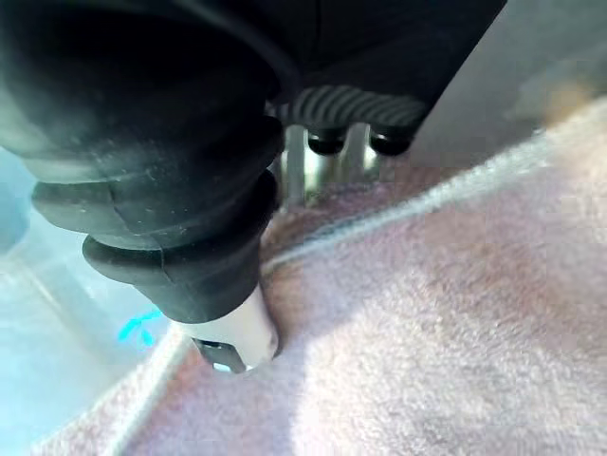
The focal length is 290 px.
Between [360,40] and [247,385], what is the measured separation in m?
0.117

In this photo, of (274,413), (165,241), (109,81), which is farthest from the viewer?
(274,413)

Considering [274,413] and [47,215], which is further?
[274,413]

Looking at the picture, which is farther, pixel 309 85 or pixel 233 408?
pixel 233 408

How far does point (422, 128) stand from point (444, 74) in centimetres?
7.3

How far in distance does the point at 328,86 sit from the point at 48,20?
0.052 metres

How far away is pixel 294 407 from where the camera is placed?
0.360 ft

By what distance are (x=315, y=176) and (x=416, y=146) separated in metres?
0.051

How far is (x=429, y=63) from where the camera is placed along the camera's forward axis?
0.066 metres

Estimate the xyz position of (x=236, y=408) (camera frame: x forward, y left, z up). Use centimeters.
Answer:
(11.3, 2.3, -6.6)

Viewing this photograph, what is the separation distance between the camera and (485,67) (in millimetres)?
144

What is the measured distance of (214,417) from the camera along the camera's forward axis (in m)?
0.113

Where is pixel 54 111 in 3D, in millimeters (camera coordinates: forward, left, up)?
(37, 31, 16)

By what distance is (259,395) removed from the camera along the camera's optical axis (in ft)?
0.369

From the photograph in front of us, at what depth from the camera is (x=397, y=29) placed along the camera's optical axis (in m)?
0.056

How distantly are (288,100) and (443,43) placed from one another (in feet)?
0.114

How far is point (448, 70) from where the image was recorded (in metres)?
0.070

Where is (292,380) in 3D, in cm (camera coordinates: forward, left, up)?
(11.3, 0.1, -5.5)

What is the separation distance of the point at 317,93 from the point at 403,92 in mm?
23

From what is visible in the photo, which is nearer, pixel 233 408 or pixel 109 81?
pixel 109 81

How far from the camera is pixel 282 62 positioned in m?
0.051

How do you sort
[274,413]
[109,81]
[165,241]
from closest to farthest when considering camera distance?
[109,81]
[165,241]
[274,413]

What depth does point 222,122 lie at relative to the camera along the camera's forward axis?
0.154 ft
